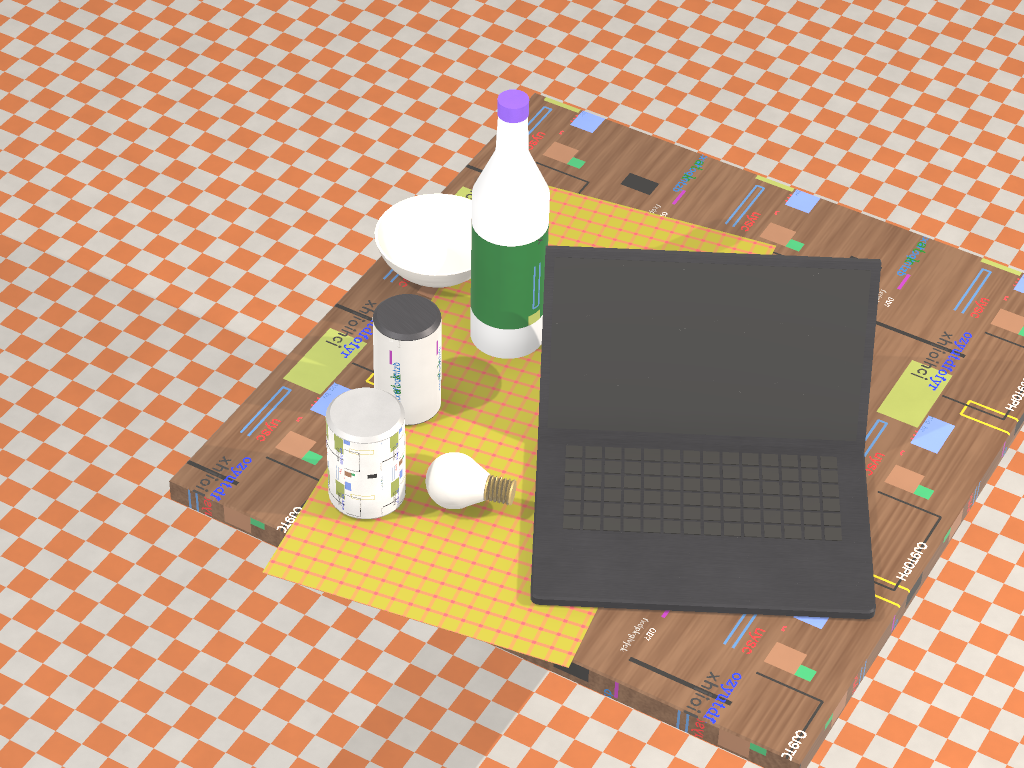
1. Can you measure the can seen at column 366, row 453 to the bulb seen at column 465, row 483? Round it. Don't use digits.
Ten centimetres.
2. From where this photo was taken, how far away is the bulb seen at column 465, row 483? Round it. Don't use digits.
Two hundred fifty-seven centimetres.
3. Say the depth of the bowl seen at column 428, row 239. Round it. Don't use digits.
Two hundred eighty-eight centimetres.
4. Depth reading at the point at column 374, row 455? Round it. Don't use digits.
Two hundred fifty-three centimetres.
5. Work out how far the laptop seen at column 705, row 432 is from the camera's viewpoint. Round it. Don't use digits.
Two hundred sixty-five centimetres.
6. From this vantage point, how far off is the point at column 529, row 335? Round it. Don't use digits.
Two hundred seventy-four centimetres.
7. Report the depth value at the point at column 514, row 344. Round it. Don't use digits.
Two hundred seventy-four centimetres.
